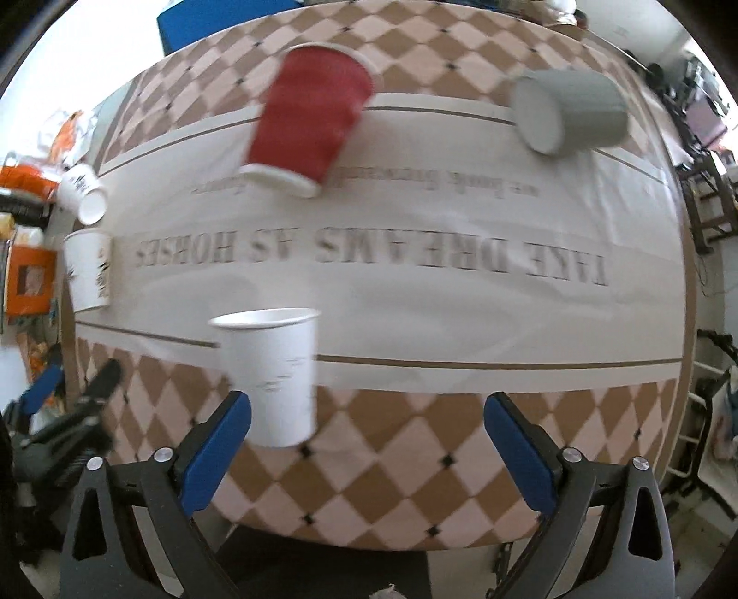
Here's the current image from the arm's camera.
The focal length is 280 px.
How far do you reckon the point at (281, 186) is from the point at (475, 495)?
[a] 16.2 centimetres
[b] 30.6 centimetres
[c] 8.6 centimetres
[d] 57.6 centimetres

[b]

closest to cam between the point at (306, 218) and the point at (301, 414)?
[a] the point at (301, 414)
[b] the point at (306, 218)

[a]

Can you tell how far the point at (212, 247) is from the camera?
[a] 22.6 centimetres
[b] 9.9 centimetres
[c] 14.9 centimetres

[a]

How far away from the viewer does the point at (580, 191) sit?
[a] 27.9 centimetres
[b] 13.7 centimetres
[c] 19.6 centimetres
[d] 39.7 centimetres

[c]

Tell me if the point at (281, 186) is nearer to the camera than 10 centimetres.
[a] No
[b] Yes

[a]

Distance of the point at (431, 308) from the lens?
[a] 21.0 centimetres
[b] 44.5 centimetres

[a]

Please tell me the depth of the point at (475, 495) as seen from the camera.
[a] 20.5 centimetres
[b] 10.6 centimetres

[a]

